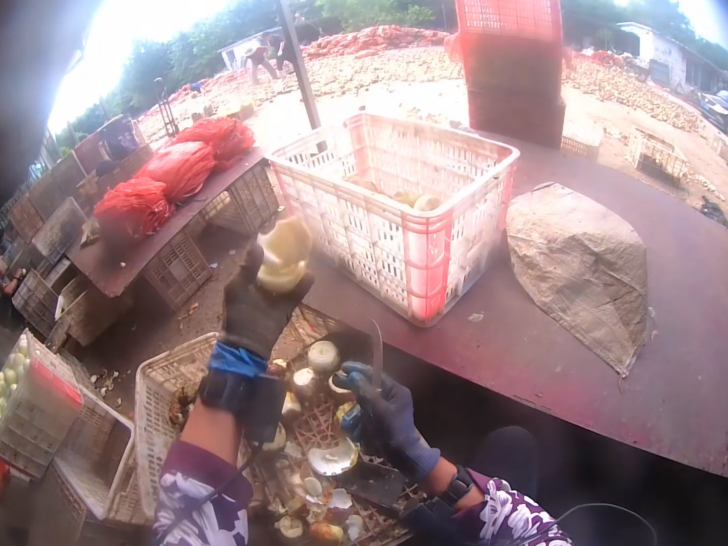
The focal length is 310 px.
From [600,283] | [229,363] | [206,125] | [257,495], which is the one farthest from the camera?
[206,125]

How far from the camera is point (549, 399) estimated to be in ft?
1.386

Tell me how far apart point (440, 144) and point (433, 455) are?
1.934 feet

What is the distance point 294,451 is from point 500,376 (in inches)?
16.14

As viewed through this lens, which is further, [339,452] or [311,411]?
[311,411]

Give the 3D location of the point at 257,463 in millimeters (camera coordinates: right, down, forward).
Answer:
(-210, 380, 507)

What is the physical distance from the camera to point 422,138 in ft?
2.129

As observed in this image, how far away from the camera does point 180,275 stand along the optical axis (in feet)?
3.646

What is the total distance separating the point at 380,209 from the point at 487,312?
0.299 meters

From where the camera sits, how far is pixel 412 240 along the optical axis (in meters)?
0.454

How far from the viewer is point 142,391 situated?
2.227 feet

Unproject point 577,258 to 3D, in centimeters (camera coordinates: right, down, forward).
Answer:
(43.5, -3.7, 52.0)

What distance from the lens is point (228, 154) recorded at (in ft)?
4.039

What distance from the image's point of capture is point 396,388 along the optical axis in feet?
1.105

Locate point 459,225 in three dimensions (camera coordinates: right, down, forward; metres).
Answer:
(0.154, -0.077, 0.478)

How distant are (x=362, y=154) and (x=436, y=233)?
45.8 cm

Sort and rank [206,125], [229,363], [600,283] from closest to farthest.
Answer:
[229,363] < [600,283] < [206,125]

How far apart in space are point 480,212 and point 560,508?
619 mm

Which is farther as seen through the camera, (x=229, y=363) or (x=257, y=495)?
(x=257, y=495)

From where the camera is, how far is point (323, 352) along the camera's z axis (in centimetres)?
61.0

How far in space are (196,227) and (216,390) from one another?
152.8cm

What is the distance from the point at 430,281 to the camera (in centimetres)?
49.9
